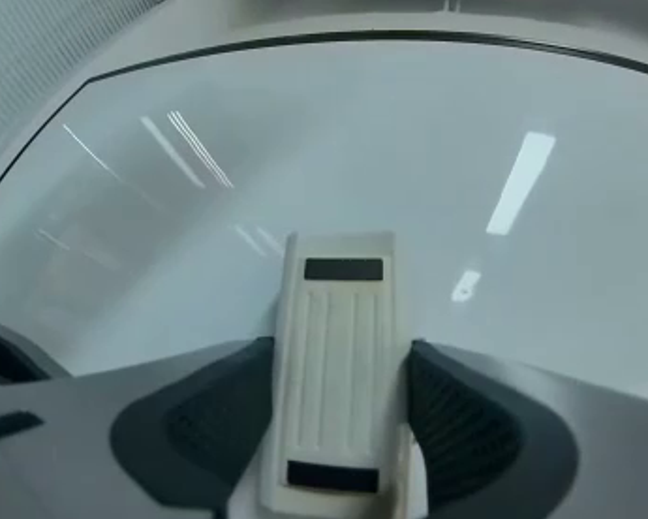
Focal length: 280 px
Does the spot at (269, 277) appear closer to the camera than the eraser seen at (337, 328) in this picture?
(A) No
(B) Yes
A
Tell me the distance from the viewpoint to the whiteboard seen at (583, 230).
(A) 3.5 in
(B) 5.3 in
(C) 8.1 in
B
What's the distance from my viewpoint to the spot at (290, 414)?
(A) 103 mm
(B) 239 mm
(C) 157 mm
A
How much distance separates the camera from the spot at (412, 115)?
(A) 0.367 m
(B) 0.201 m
B
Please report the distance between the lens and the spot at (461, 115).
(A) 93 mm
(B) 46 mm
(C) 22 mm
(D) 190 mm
D
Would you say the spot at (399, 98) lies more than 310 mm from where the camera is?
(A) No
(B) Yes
A
